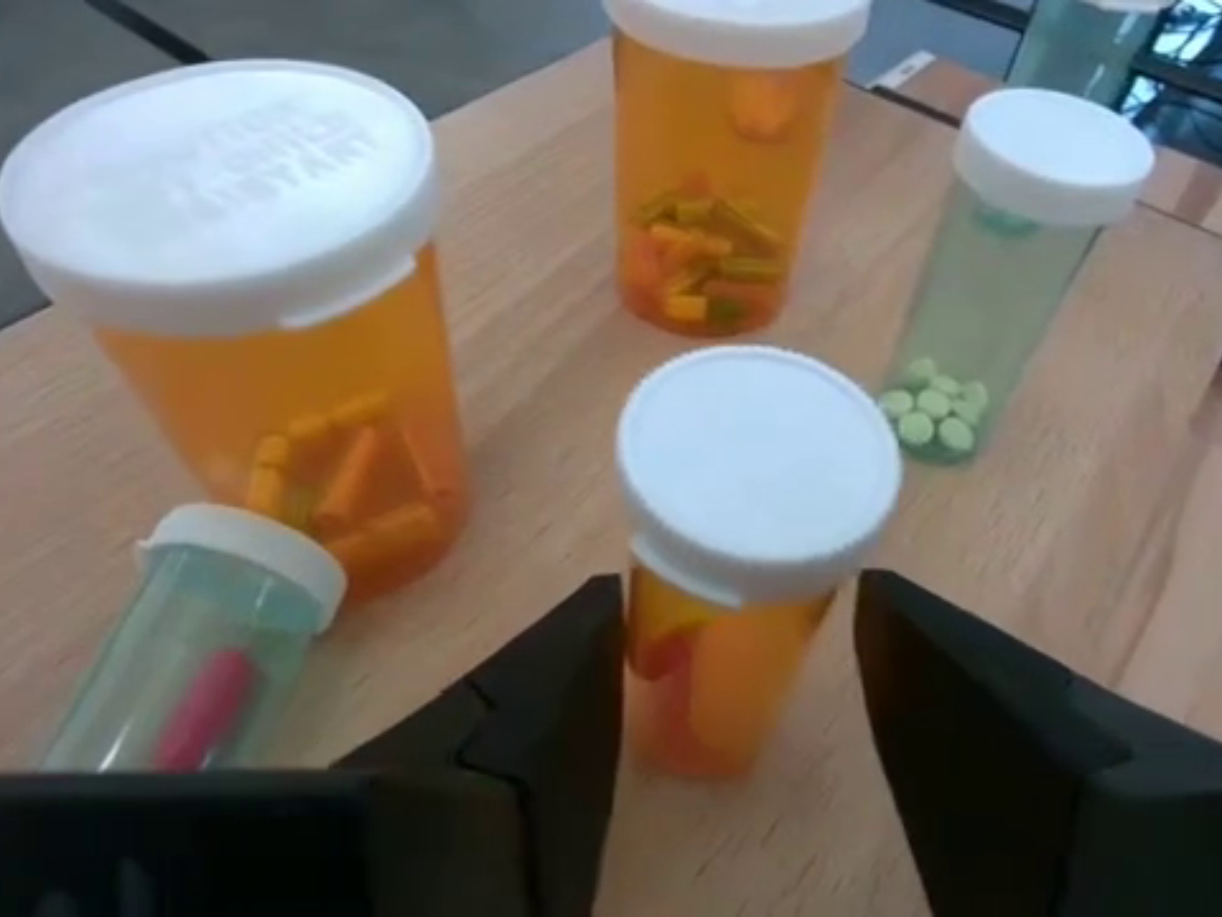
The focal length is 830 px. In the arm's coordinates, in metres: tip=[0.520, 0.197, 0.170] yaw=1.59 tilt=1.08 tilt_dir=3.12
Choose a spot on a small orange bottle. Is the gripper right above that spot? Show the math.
Small orange bottle: pixel (744, 592)
Spot straight below the gripper: (738, 610)
Gap right in the image ≈ -0.006 m
Gap up in the image ≈ -0.019 m (measured in the arm's xy plane; from this camera angle, the point appears above the landing spot)
Image right, in the arm's axes = (cos(yaw), sin(yaw)) = (cos(1.59), sin(1.59)) = (-0.019, 1.000)
Image up, in the arm's axes = (-sin(yaw), cos(yaw)) = (-1.000, -0.019)
Move = gap right · image right + gap up · image up = -0.006 · (-0.019, 1.000) + (-0.019) · (-1.000, -0.019) = (0.019, -0.006) m
Goal = tip + move = (0.520, 0.197) + (0.019, -0.006) = (0.539, 0.191) m
Distance to move = √(0.019² + (-0.006)²) = 0.01992 m
Lined up (within 0.02 m)? 0.01992 < 0.02, so yes
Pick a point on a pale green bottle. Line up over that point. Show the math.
Pale green bottle: pixel (999, 266)
Spot straight below the gripper: (738, 610)
Gap right in the image ≈ 0.038 m
Gap up in the image ≈ 0.047 m
Image right, in the arm's axes = (cos(yaw), sin(yaw)) = (cos(1.59), sin(1.59)) = (-0.019, 1.000)
Image up, in the arm's axes = (-sin(yaw), cos(yaw)) = (-1.000, -0.019)
Move = gap right · image right + gap up · image up = 0.038 · (-0.019, 1.000) + 0.047 · (-1.000, -0.019) = (-0.048, 0.037) m
Goal = tip + move = (0.520, 0.197) + (-0.048, 0.037) = (0.472, 0.234) m
Distance to move = √((-0.048)² + 0.037²) = 0.061 m
Lined up to begin with (within 0.02 m)? 0.061 ≥ 0.02, so no
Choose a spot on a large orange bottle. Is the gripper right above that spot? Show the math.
Large orange bottle: pixel (250, 306)
Spot straight below the gripper: (738, 610)
Gap right in the image ≈ -0.055 m
Gap up in the image ≈ 0.008 m
Image right, in the arm's axes = (cos(yaw), sin(yaw)) = (cos(1.59), sin(1.59)) = (-0.019, 1.000)
Image up, in the arm's axes = (-sin(yaw), cos(yaw)) = (-1.000, -0.019)
Move = gap right · image right + gap up · image up = -0.055 · (-0.019, 1.000) + 0.008 · (-1.000, -0.019) = (-0.007, -0.055) m
Goal = tip + move = (0.520, 0.197) + (-0.007, -0.055) = (0.513, 0.142) m
Distance to move = √((-0.007)² + (-0.055)²) = 0.055 m
Lined up (within 0.02 m)? 0.055 ≥ 0.02, so no
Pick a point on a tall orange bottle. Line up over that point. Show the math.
Tall orange bottle: pixel (731, 154)
Spot straight below the gripper: (738, 610)
Gap right in the image ≈ -0.001 m
Gap up in the image ≈ 0.076 m
Image right, in the arm's axes = (cos(yaw), sin(yaw)) = (cos(1.59), sin(1.59)) = (-0.019, 1.000)
Image up, in the arm's axes = (-sin(yaw), cos(yaw)) = (-1.000, -0.019)
Move = gap right · image right + gap up · image up = -0.001 · (-0.019, 1.000) + 0.076 · (-1.000, -0.019) = (-0.076, -0.002) m
Goal = tip + move = (0.520, 0.197) + (-0.076, -0.002) = (0.444, 0.195) m
Distance to move = √((-0.076)² + (-0.002)²) = 0.076 m
Lined up to begin with (within 0.02 m)? 0.076 ≥ 0.02, so no
